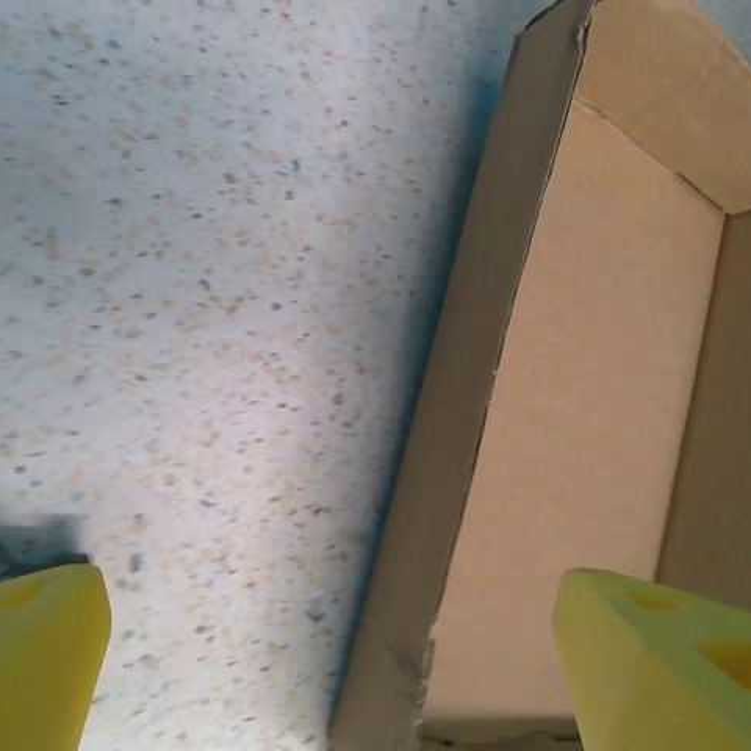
How far must the arm move sideways so the gripper is aligned with the box at pixel (620, 410), in cm? No need to be exact. -> right: 13
From the fingertips, how far forward (along the gripper axis) is the box at pixel (620, 410), in cm? No need to be exact. Number only. -> 17
